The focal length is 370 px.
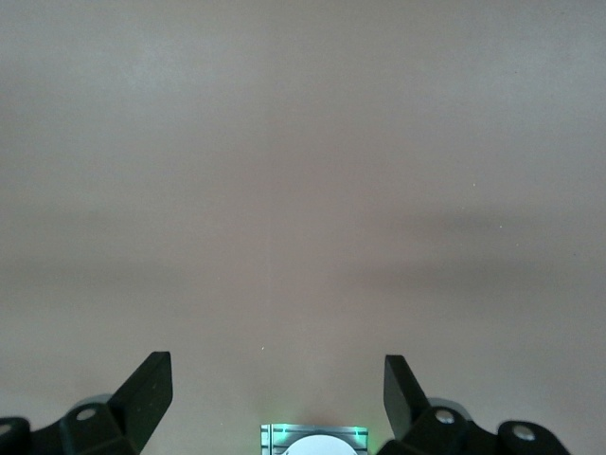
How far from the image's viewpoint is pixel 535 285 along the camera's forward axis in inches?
22.56

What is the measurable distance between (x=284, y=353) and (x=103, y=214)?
1.201ft

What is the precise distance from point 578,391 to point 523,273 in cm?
24.4

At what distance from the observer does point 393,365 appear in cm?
13.6

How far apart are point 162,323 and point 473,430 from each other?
0.594 meters

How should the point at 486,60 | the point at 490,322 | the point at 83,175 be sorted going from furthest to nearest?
the point at 490,322 > the point at 83,175 > the point at 486,60

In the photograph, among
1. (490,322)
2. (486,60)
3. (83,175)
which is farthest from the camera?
(490,322)

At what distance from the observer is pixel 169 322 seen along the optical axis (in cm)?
61.2

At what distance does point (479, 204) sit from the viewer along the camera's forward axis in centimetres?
54.3

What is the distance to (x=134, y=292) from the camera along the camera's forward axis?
1.965 feet

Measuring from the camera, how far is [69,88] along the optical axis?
51.8 centimetres

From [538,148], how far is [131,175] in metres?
0.597

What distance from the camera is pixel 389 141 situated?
0.524m

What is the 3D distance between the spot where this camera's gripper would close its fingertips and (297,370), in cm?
49.9

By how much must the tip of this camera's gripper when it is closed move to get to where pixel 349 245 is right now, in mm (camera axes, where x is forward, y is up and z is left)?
(402, 35, -79)

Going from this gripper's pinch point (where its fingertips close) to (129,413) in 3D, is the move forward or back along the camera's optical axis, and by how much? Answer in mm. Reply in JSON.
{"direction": "back", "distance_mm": 49}

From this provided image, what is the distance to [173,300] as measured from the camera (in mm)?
600

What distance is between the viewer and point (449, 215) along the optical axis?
549 millimetres

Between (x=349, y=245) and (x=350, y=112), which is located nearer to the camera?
(x=350, y=112)

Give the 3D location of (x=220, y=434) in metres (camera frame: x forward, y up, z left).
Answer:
(0.669, -0.378, 0.157)

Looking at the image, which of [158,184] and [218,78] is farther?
[158,184]

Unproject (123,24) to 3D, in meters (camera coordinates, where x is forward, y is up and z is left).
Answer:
(0.493, 0.278, 0.247)

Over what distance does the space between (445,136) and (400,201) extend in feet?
0.366

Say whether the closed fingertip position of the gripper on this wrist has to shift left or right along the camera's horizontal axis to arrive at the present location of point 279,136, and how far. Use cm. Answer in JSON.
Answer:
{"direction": "left", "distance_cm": 2.6}

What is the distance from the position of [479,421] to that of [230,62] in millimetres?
714

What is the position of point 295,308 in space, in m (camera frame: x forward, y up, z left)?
(0.598, -0.129, 0.015)
